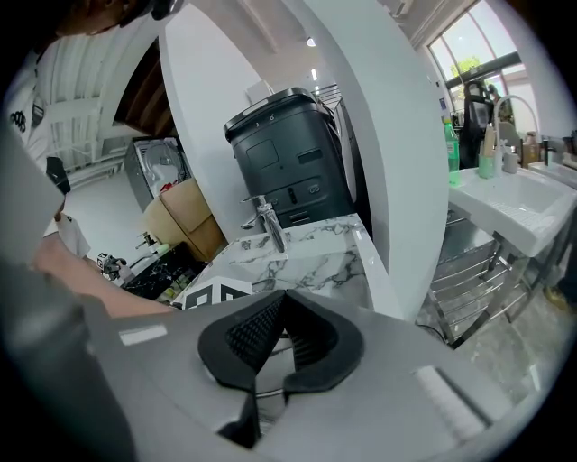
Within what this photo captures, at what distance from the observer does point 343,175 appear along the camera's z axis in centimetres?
67.2

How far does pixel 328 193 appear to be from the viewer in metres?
0.65

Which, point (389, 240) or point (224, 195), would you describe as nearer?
point (389, 240)

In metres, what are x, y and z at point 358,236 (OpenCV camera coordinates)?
(0.145, 0.024, 0.258)

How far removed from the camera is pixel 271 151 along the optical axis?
613 millimetres

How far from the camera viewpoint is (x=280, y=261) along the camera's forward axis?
1.173ft

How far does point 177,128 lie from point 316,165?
85.8 centimetres

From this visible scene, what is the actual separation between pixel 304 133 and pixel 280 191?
0.31 meters

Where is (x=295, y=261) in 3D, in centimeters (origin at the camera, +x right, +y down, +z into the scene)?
(2.1, 9.3, 34.5)

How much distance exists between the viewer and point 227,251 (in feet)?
1.45

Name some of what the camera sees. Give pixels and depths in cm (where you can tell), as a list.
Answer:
- wire rack [469, 266]
- black bin [288, 153]: 60.3 cm

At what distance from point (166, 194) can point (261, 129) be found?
1.905 ft

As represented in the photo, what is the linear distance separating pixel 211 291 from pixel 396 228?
0.46 metres

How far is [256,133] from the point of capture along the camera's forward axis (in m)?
0.59

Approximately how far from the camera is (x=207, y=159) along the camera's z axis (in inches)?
27.86

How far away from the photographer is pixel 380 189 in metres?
0.35

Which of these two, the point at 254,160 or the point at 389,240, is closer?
the point at 389,240
